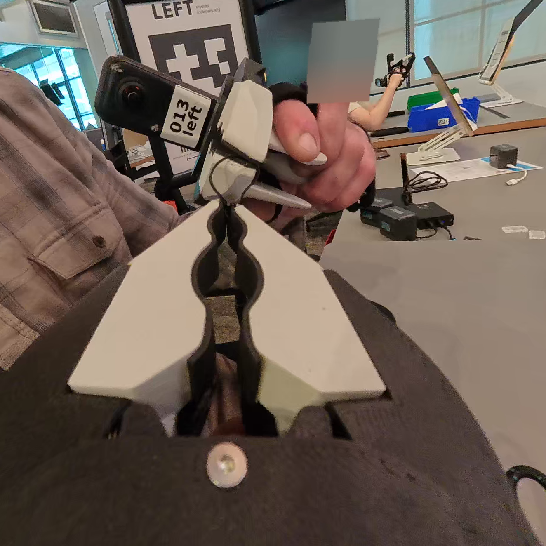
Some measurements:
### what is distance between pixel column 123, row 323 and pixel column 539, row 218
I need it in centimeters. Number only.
90.6

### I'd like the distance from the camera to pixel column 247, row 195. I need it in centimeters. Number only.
15.4

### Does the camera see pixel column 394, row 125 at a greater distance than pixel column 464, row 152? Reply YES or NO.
YES

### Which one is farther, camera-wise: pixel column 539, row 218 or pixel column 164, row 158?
pixel column 539, row 218

